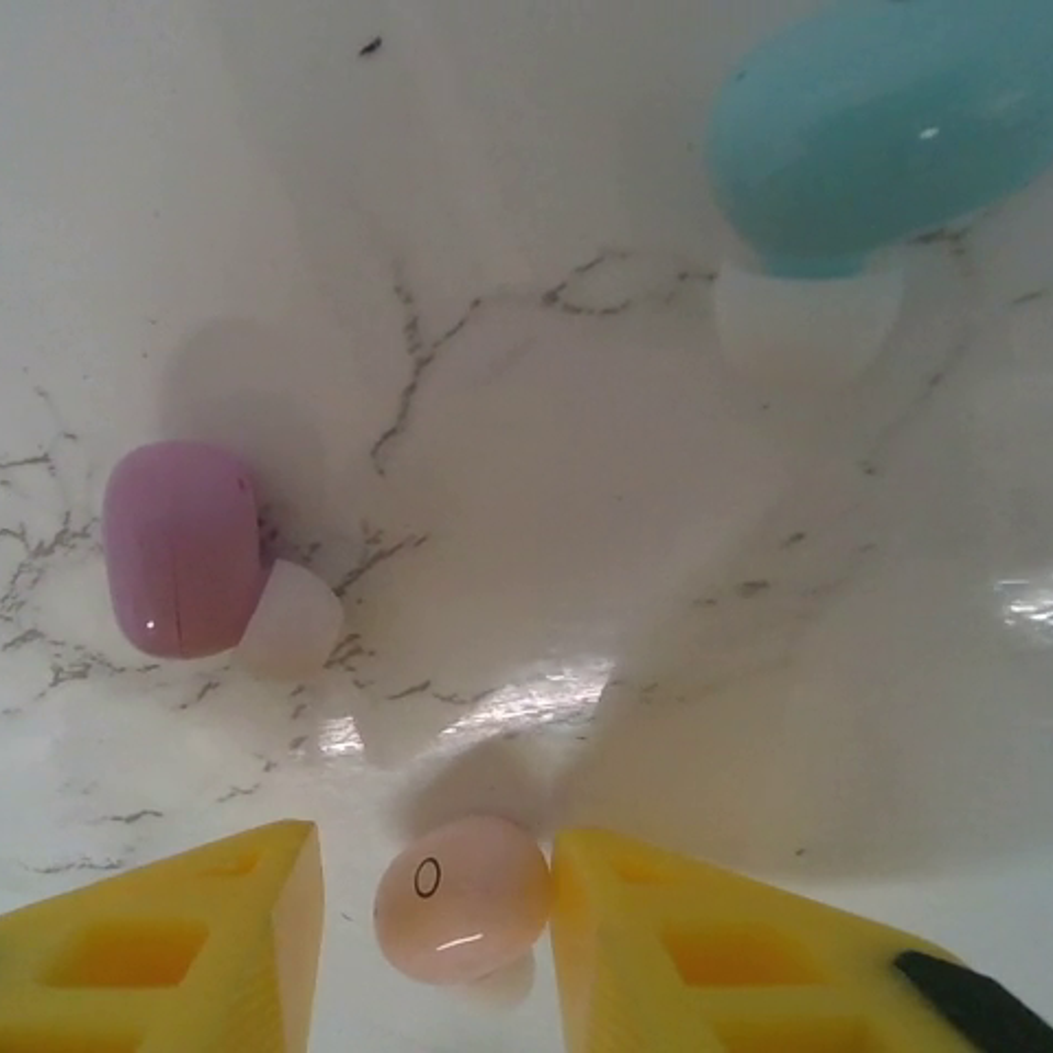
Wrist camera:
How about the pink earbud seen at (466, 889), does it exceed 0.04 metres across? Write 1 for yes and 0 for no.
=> 0
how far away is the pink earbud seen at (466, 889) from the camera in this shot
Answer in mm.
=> 90
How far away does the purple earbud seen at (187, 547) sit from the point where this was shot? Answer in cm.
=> 7.7
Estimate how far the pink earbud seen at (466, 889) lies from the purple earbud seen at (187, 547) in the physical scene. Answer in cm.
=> 4.6
